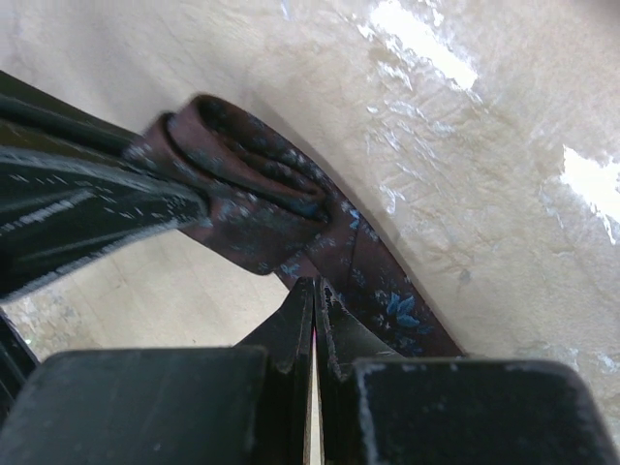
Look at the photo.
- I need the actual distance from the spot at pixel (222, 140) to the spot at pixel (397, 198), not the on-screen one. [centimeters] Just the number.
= 7.3
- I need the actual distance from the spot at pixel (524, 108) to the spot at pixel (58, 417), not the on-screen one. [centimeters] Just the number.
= 14.9
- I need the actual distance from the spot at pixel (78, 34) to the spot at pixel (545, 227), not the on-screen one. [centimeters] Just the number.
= 26.1
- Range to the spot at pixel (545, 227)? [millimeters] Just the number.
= 135
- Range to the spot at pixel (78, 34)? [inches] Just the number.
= 8.6
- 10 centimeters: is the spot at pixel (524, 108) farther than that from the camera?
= Yes.
